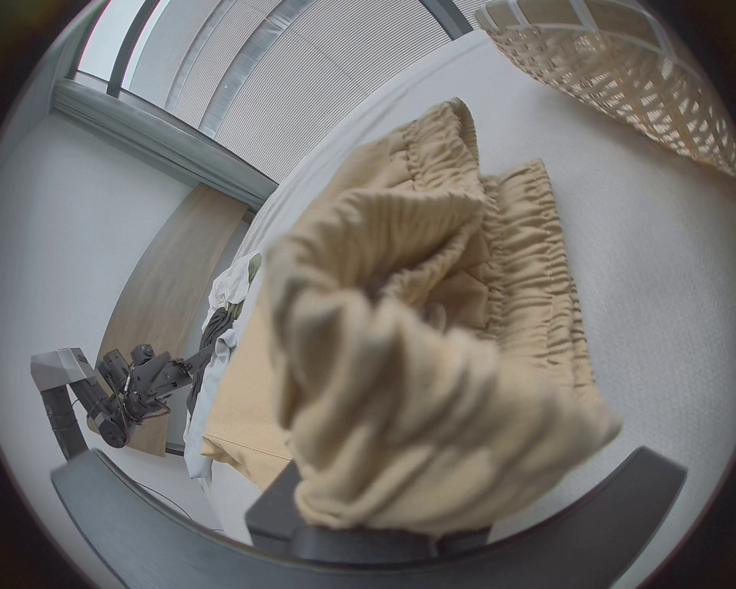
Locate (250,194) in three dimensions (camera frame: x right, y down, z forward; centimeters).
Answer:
(-77.6, -66.3, 111.2)

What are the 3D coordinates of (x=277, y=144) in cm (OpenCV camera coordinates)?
(-54.2, -90.6, 95.3)

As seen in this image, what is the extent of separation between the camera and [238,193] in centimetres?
108.2

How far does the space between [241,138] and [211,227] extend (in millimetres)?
584

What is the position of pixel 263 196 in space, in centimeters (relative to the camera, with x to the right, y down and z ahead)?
(-68.9, -65.7, 114.3)

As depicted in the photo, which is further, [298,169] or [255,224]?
[255,224]

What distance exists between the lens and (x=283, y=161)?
3.435ft

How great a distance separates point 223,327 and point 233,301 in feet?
0.23

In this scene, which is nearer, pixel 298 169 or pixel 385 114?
pixel 385 114

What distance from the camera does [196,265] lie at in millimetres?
848

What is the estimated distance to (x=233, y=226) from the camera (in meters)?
1.08

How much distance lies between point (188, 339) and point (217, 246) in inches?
21.67

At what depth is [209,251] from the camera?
0.92 m

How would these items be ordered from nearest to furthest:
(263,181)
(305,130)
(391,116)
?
(391,116) < (305,130) < (263,181)

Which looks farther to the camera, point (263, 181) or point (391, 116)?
point (263, 181)

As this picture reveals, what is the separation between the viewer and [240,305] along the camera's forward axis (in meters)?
0.44

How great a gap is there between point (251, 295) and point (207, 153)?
115.0 cm

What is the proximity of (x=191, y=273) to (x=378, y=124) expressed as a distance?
3.572 ft

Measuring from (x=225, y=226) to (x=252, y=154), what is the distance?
48.7 cm

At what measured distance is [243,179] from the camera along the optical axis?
3.337 feet

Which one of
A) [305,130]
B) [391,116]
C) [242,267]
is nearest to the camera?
[391,116]

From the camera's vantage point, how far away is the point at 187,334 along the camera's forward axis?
0.72 m

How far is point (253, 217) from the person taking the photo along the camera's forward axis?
1.24 meters
